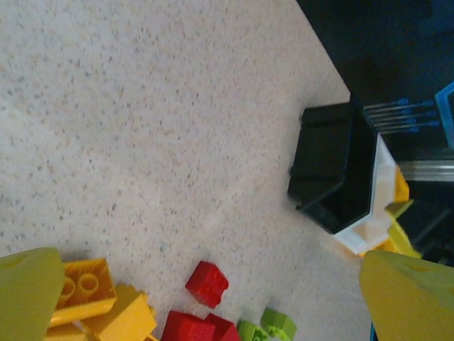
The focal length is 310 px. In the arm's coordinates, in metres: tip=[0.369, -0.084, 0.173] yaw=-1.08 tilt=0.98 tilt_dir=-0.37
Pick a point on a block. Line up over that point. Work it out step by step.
Block: pixel (207, 284)
Where the gripper would land: (29, 219)
Offset right in the picture ~ 0.151 m
Offset up in the picture ~ -0.072 m
Picture right, in the arm's axes = (cos(yaw), sin(yaw)) = (cos(-1.08), sin(-1.08)) = (0.471, -0.882)
Picture up, in the arm's axes = (-sin(yaw), cos(yaw)) = (0.882, 0.471)
Move = offset right * picture right + offset up * picture up = 0.151 * (0.471, -0.882) + (-0.072) * (0.882, 0.471) = (0.008, -0.167) m
Goal = tip + move = (0.369, -0.084) + (0.008, -0.167) = (0.377, -0.251) m
Length of the move = sqrt(0.008**2 + (-0.167)**2) = 0.167 m
Lined up before the move (within 0.02 m)? 0.167 >= 0.02, so no
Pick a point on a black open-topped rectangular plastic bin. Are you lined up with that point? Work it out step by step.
Black open-topped rectangular plastic bin: pixel (331, 171)
Where the gripper would land: (29, 219)
Offset right in the picture ~ 0.333 m
Offset up in the picture ~ 0.040 m
Picture right, in the arm's axes = (cos(yaw), sin(yaw)) = (cos(-1.08), sin(-1.08)) = (0.471, -0.882)
Picture up, in the arm's axes = (-sin(yaw), cos(yaw)) = (0.882, 0.471)
Move = offset right * picture right + offset up * picture up = 0.333 * (0.471, -0.882) + 0.040 * (0.882, 0.471) = (0.192, -0.275) m
Goal = tip + move = (0.369, -0.084) + (0.192, -0.275) = (0.561, -0.359) m
Length of the move = sqrt(0.192**2 + (-0.275)**2) = 0.335 m
Lined up (within 0.02 m)? 0.335 >= 0.02, so no
